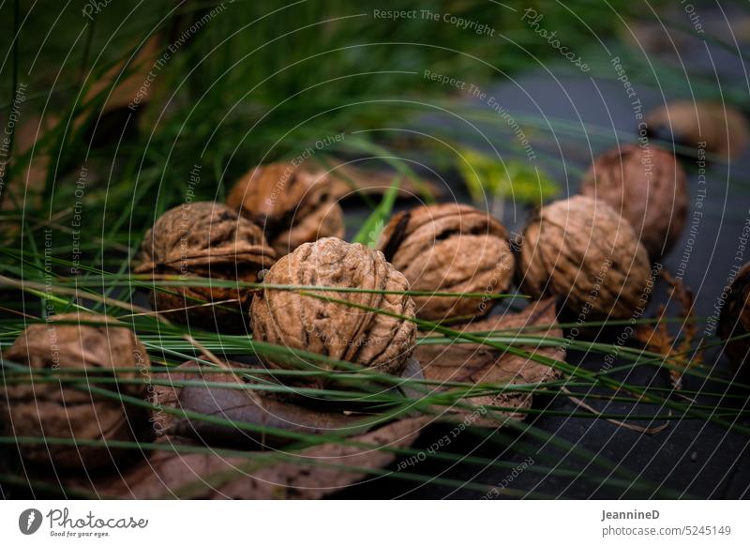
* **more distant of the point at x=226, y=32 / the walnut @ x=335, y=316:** point at x=226, y=32
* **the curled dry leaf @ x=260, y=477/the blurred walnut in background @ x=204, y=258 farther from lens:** blurred walnut in background
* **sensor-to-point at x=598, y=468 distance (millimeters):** 252
